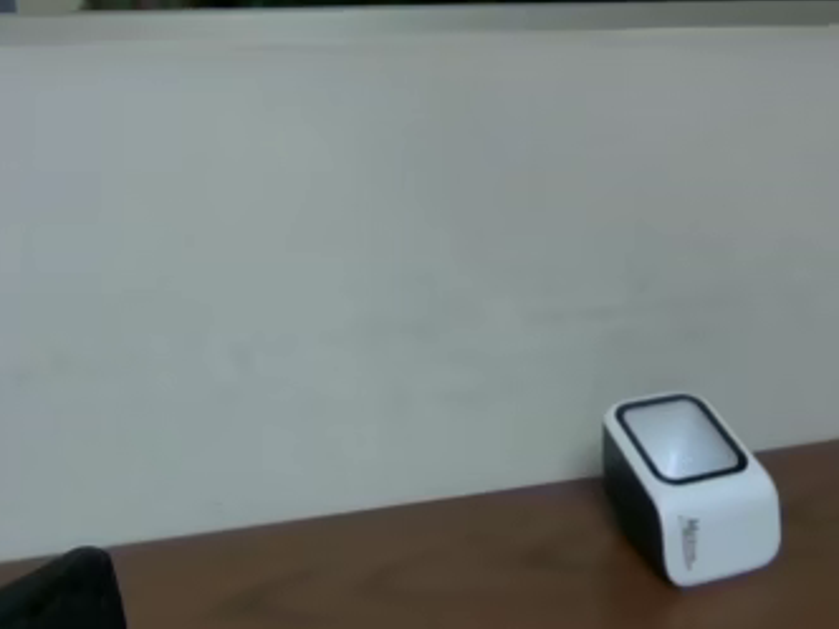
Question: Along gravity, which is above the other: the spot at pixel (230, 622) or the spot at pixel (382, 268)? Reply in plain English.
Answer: The spot at pixel (382, 268) is higher.

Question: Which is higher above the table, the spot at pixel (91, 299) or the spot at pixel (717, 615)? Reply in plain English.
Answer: The spot at pixel (91, 299) is higher.

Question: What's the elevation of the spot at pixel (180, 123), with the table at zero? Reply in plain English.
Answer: It's 11.8 inches up.

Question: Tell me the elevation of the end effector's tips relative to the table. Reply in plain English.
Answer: The tips are 10.5 inches up.

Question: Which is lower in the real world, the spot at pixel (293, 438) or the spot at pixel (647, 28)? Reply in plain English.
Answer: It's the spot at pixel (293, 438).

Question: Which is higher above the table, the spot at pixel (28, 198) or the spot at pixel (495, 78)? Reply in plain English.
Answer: The spot at pixel (495, 78) is higher.

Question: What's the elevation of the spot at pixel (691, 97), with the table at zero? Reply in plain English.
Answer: Its height is 12.0 inches.

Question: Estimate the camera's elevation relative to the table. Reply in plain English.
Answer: The camera is at 12.8 inches.

